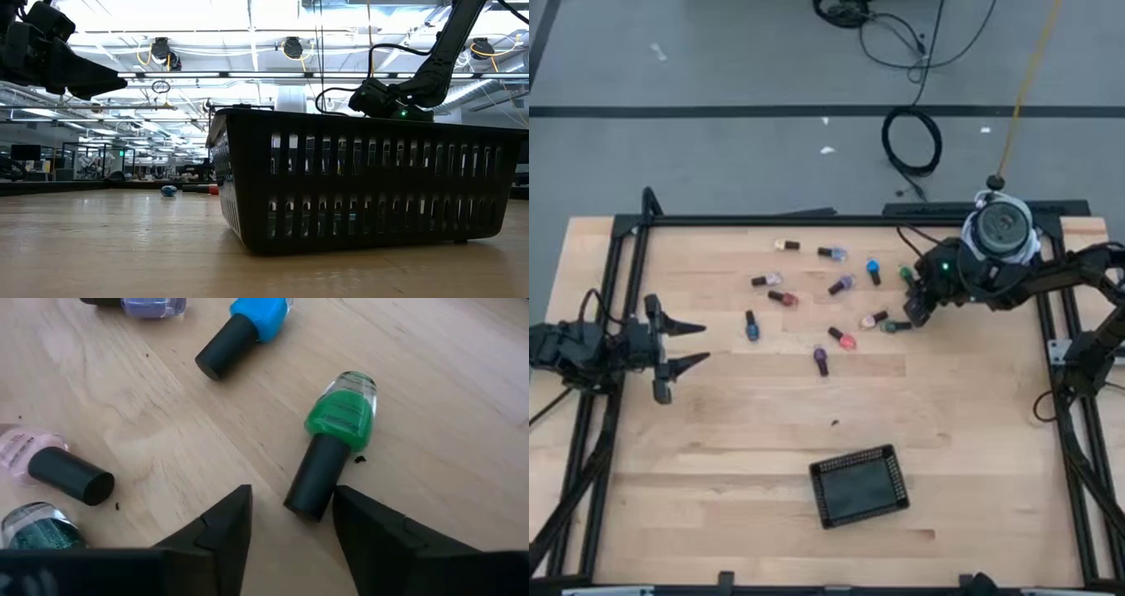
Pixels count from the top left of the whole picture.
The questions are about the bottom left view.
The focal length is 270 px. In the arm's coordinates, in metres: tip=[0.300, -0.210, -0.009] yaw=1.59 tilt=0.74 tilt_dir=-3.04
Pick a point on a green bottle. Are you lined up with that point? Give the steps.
Green bottle: pixel (339, 414)
Spot straight below the gripper: (292, 493)
Gap right in the image ≈ 0.016 m
Gap up in the image ≈ 0.024 m
Image right, in the arm's axes = (cos(yaw), sin(yaw)) = (cos(1.59), sin(1.59)) = (-0.019, 1.000)
Image up, in the arm's axes = (-sin(yaw), cos(yaw)) = (-1.000, -0.019)
Move = gap right × image right + gap up × image up = 0.016 × (-0.019, 1.000) + 0.024 × (-1.000, -0.019) = (-0.024, 0.016) m
Goal = tip + move = (0.300, -0.210) + (-0.024, 0.016) = (0.276, -0.194) m
Distance to move = √((-0.024)² + 0.016²) = 0.029 m
Lined up (within 0.02 m)? 0.029 ≥ 0.02, so no
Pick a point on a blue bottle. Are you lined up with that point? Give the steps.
Blue bottle: pixel (247, 322)
Spot straight below the gripper: (292, 493)
Gap right in the image ≈ -0.018 m
Gap up in the image ≈ 0.072 m
Image right, in the arm's axes = (cos(yaw), sin(yaw)) = (cos(1.59), sin(1.59)) = (-0.019, 1.000)
Image up, in the arm's axes = (-sin(yaw), cos(yaw)) = (-1.000, -0.019)
Move = gap right × image right + gap up × image up = -0.018 × (-0.019, 1.000) + 0.072 × (-1.000, -0.019) = (-0.072, -0.019) m
Goal = tip + move = (0.300, -0.210) + (-0.072, -0.019) = (0.228, -0.229) m
Distance to move = √((-0.072)² + (-0.019)²) = 0.074 m
Lined up (within 0.02 m)? 0.074 ≥ 0.02, so no
